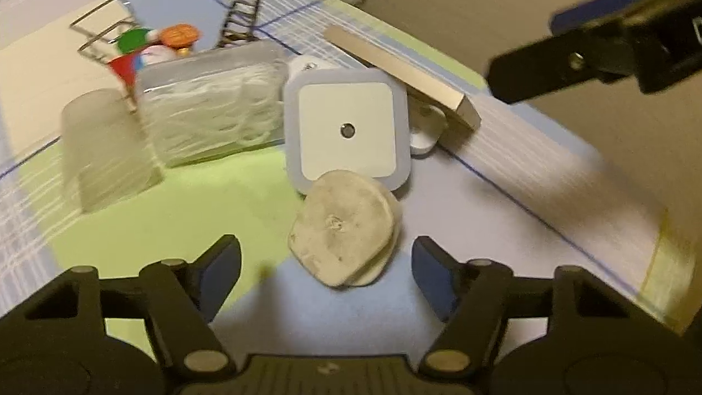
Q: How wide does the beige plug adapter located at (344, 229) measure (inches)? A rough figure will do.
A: 2 inches
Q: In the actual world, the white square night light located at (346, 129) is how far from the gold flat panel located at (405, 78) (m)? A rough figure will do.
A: 0.04 meters
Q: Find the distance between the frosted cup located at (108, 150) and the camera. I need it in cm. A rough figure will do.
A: 24 centimeters
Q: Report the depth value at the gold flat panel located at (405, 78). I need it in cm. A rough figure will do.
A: 21 centimeters
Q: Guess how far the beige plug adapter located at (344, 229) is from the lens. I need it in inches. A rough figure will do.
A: 7 inches
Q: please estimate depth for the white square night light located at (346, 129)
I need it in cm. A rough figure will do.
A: 21 centimeters
